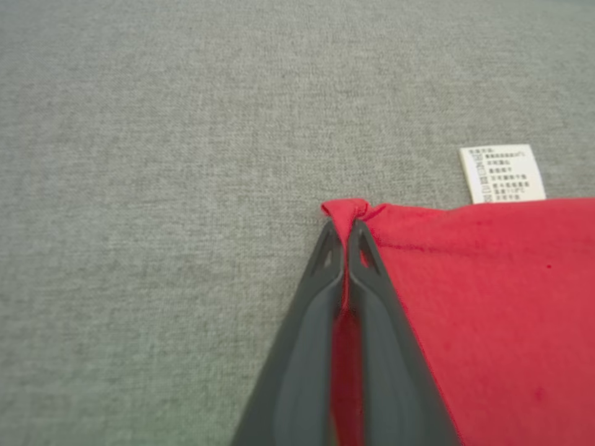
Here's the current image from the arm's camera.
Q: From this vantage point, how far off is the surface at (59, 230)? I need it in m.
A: ~0.099 m.
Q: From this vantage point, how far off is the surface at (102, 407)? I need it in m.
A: ~0.080 m.
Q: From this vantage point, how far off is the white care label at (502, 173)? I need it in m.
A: ~0.096 m.
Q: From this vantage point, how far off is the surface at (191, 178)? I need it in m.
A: ~0.103 m.
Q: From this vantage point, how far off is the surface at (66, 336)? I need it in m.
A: ~0.087 m.
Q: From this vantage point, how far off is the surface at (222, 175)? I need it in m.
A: ~0.103 m.
